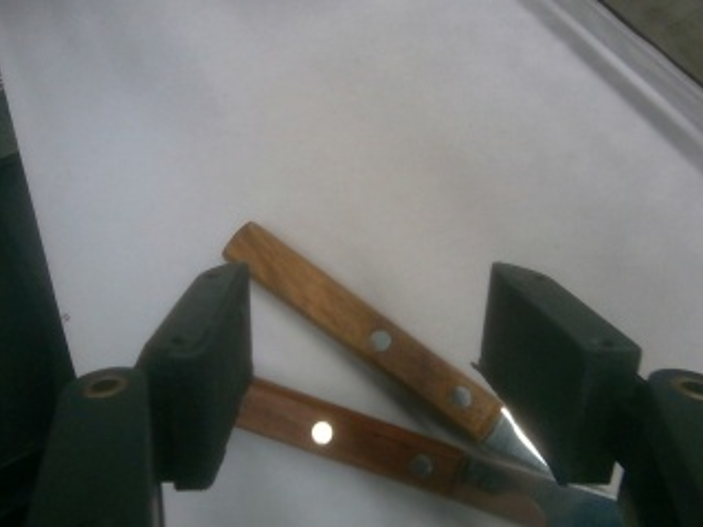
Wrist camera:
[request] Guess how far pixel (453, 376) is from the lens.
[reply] approx. 13.5 cm
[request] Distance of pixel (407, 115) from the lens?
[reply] approx. 18.7 cm
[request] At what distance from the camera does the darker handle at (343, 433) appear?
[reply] approx. 13.1 cm
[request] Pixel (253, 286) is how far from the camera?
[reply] approx. 16.2 cm
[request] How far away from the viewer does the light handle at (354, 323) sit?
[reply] approx. 14.3 cm
